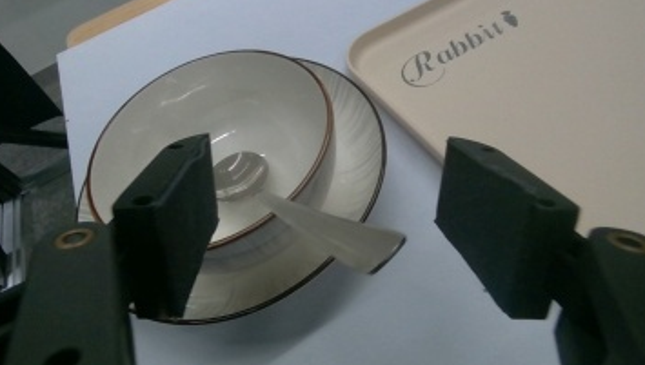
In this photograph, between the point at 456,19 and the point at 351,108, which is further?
the point at 456,19

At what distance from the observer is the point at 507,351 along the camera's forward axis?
0.561 feet

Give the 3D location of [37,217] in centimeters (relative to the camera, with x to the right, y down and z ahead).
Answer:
(-87.6, 10.7, 115.4)

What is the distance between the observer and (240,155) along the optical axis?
0.700 ft

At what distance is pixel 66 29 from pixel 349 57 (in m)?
1.637

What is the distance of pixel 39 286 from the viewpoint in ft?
0.195

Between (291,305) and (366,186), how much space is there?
7.1 centimetres

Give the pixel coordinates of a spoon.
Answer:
(317, 229)

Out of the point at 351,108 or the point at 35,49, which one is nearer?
the point at 351,108

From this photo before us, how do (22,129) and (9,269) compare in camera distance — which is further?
(22,129)

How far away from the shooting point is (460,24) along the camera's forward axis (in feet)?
0.976

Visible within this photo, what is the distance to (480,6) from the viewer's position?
304mm

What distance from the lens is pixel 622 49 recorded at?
0.254 metres

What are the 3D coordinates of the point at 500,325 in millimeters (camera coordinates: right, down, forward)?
(78, 63, 177)

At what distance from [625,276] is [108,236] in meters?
0.088

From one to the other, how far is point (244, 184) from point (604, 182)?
0.185 m

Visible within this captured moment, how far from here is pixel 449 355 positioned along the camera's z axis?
0.570 feet

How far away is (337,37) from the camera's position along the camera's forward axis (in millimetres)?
320
